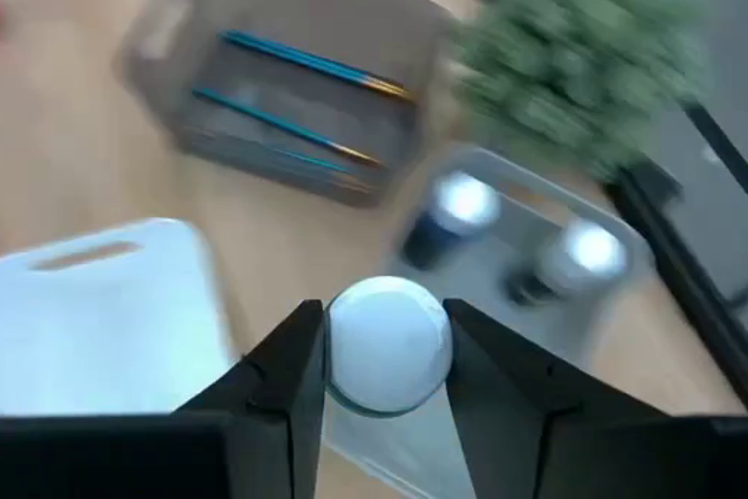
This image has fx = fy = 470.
Q1. Would you say the white cap seen at (389,323) is narrower than 10 millimeters? Return JSON.
A1. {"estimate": false}

Q2. Looking at the picture, is the small bottle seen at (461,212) down or up from the white cap seen at (389,323)? Just say which. Return JSON.
A2. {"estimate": "up"}

Q3. To get to the white cap seen at (389,323), which way along the depth axis does the small bottle move, closer to the camera or farther from it? Return JSON.
A3. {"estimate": "closer"}

